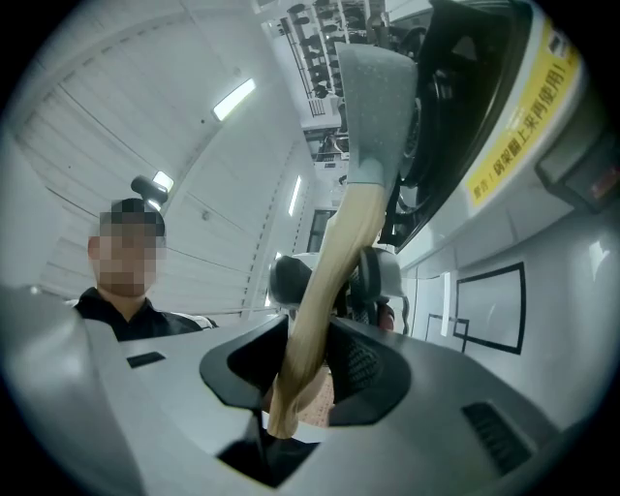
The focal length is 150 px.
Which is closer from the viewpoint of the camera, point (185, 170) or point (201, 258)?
point (185, 170)

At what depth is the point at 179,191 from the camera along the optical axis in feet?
4.036

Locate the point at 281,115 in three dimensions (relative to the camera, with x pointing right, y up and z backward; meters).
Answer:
(-0.762, 3.341, -3.027)

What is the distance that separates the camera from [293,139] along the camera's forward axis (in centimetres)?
382.3

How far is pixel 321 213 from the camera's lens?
484.0 centimetres

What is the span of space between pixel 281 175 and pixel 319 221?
192.1cm

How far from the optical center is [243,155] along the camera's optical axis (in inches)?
89.51

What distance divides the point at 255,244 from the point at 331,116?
622.1cm

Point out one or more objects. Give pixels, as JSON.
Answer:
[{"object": "pan", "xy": [377, 108]}, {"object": "handle", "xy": [324, 290]}]

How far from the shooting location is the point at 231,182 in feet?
7.046

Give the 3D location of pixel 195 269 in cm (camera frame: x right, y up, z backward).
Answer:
(-160.2, -34.1, -171.4)

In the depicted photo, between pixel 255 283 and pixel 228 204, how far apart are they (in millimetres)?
1575

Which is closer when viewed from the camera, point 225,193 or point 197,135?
point 197,135

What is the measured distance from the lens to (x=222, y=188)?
6.594 ft

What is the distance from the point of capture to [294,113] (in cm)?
363.3

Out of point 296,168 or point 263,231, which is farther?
point 296,168

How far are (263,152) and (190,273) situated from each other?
2.704 metres

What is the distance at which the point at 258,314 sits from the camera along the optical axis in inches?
117.09
